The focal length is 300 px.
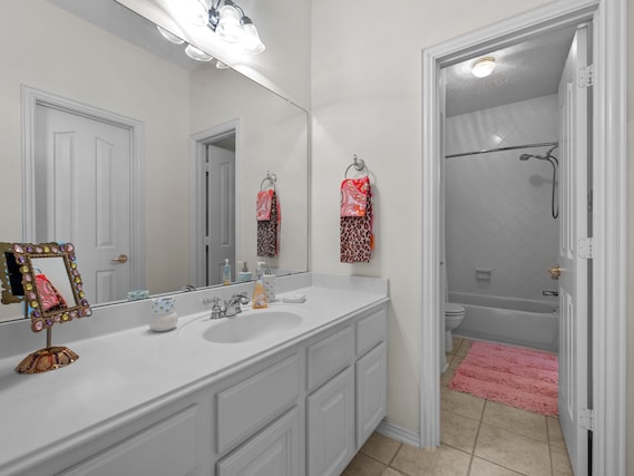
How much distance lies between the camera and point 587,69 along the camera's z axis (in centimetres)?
130

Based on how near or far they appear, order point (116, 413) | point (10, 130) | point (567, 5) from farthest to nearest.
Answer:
point (567, 5), point (10, 130), point (116, 413)

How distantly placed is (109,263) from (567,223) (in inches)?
80.8

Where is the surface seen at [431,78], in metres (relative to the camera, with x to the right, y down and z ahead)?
(0.59, -0.82, 1.56)

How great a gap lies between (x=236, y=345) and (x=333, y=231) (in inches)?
44.0

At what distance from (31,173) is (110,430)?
822 millimetres

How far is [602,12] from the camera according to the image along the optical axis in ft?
3.93

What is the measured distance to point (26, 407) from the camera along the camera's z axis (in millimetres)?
589

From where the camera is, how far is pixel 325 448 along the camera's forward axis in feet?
3.80

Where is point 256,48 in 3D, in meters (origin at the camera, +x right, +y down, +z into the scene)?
(-0.31, -0.97, 1.54)

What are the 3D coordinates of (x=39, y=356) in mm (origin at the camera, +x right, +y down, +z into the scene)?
(-707, 301, 753)

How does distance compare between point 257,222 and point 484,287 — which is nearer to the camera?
point 257,222

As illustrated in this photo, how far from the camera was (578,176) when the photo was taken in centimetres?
135

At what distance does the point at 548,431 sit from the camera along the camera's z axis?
1706 mm

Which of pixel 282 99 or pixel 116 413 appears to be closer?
pixel 116 413

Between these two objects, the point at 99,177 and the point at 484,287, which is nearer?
the point at 99,177

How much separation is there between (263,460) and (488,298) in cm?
341

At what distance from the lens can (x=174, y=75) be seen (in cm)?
128

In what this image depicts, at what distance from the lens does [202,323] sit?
1.17 meters

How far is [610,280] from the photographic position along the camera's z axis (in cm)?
119

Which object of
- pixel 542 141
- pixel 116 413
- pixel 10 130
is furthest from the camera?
pixel 542 141

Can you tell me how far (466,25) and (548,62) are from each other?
5.43 ft

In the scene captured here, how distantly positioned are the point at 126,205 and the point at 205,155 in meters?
0.45
